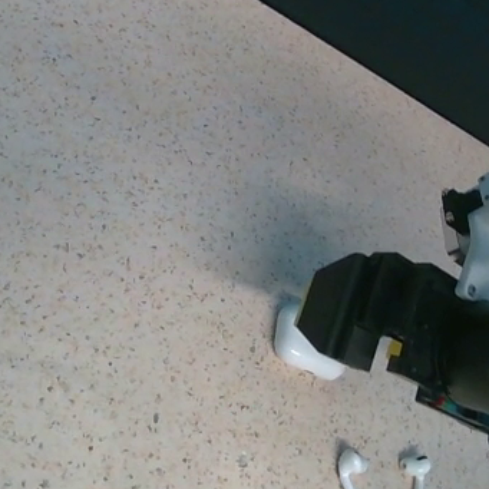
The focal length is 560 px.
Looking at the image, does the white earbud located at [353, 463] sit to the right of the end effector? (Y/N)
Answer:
Y
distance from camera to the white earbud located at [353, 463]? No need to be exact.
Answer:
around 0.38 m
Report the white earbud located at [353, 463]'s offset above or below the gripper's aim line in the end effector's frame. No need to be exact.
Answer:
0.26 m down
